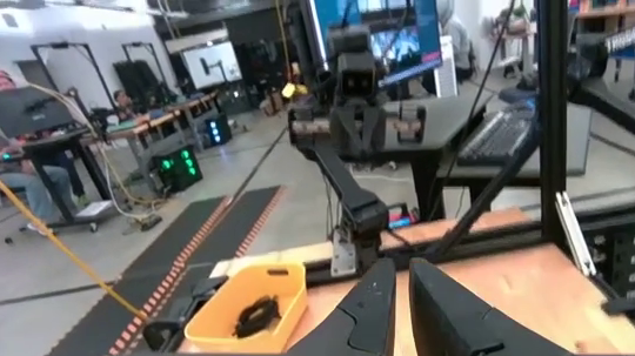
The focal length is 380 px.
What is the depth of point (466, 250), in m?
0.741
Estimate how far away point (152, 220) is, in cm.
362.1
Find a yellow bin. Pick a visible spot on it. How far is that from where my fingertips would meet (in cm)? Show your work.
Where the fingertips would meet: at (400, 281), depth ≈ 11.0 cm
Yellow bin: at (266, 280), depth ≈ 72.5 cm
Ahead = object depth − fingertip depth = 72.5 − 11.0 = 61.5 cm
Right of the fingertips ≈ -19.8 cm
Down from the fingertips ≈ 10.6 cm
Distance = √(ahead² + right² + down²) = √(61.5² + (-19.8)² + 10.6²) = 65.5 cm
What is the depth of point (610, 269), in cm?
74.5
